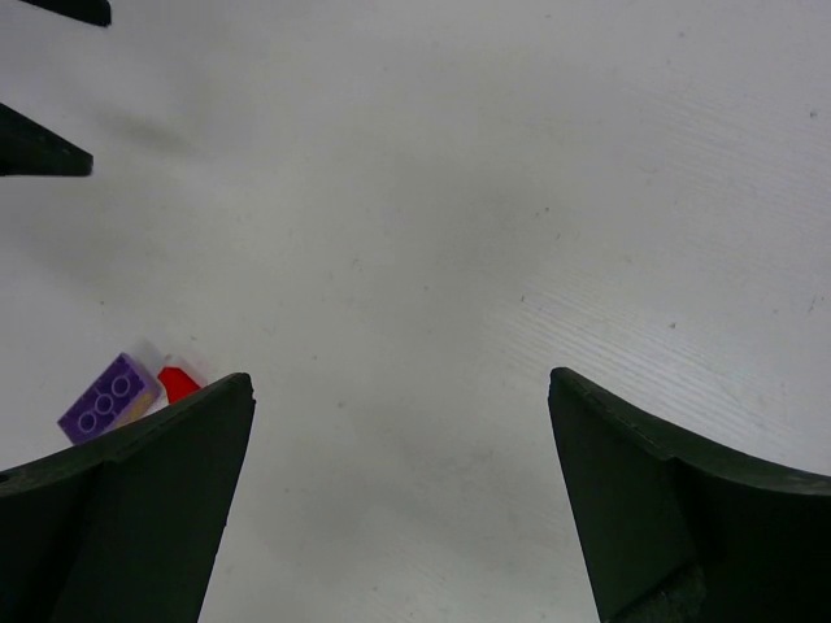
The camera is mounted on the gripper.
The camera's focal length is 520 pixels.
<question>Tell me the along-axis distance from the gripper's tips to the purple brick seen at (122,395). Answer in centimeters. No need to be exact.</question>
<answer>To be level with the purple brick seen at (122,395), the gripper must still advance 9 centimeters.</answer>
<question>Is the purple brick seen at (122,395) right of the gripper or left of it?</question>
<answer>With respect to the fingers, the purple brick seen at (122,395) is located on the left.</answer>
